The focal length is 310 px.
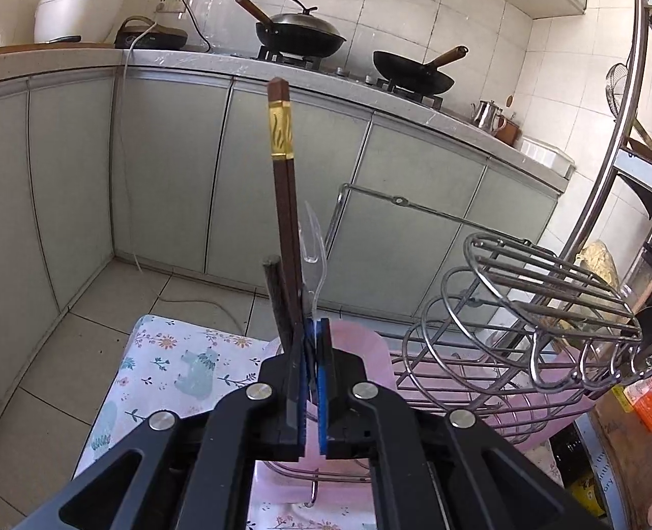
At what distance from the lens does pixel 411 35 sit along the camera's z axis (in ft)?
3.486

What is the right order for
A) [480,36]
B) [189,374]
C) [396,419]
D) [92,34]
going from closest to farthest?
[396,419] < [189,374] < [92,34] < [480,36]

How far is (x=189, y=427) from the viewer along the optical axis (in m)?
0.069

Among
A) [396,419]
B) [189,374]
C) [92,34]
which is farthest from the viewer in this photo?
[92,34]

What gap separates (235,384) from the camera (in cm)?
28.7

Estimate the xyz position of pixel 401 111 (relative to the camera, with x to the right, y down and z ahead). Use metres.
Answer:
(0.206, -0.409, 0.753)

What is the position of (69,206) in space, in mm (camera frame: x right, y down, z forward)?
(-701, -151, 636)

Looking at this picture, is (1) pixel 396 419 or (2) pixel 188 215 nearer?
(1) pixel 396 419

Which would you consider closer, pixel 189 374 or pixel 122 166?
pixel 189 374

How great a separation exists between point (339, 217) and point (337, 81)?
15.61 inches

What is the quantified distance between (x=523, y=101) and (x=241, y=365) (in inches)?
61.61

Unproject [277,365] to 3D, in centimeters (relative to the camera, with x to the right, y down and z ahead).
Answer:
(-1.5, 3.3, 9.7)

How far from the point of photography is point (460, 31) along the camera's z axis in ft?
3.399

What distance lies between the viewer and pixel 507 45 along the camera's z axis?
1.047m

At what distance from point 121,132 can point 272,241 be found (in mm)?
599

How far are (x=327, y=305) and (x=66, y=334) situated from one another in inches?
35.27

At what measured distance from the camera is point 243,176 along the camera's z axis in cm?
84.9

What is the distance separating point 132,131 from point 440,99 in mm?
1019

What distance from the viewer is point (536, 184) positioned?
34.41 inches

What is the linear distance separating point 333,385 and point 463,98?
152.8 centimetres

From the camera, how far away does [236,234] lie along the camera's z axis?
0.954 meters

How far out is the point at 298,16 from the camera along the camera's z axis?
2.602 ft

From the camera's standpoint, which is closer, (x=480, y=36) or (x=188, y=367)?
(x=188, y=367)
